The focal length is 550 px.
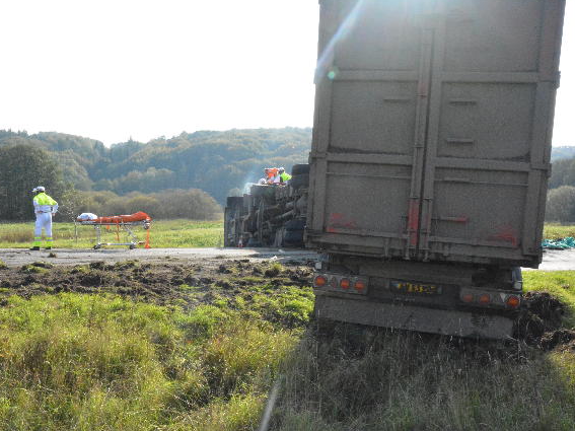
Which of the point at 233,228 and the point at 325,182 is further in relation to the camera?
the point at 233,228

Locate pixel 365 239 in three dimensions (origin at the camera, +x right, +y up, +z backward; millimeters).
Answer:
(790, -249, -5652)

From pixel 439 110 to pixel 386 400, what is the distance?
2767 millimetres

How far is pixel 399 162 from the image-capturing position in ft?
18.1

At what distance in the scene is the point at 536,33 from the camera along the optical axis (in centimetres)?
531

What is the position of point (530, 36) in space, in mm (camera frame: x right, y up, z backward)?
(2265, 1674, -5328)

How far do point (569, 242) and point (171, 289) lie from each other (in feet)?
58.4

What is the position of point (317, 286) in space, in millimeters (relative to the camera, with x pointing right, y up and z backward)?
(333, -785, -6090)

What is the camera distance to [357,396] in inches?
196

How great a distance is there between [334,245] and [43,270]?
6.35 m

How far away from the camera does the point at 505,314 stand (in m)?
5.69

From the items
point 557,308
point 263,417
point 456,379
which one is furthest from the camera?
point 557,308

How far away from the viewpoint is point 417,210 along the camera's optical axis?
5469 millimetres

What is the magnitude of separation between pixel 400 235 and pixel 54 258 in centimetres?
942

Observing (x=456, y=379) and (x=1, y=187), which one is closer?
(x=456, y=379)

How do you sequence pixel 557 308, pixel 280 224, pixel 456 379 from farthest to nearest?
pixel 280 224, pixel 557 308, pixel 456 379

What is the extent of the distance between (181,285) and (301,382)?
4386mm

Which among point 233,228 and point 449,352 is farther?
point 233,228

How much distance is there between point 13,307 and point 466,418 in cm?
547

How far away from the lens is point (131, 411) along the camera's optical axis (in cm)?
448

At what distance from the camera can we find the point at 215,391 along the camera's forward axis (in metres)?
5.00

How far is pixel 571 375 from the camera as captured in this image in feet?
16.5

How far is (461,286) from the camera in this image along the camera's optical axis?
575 cm
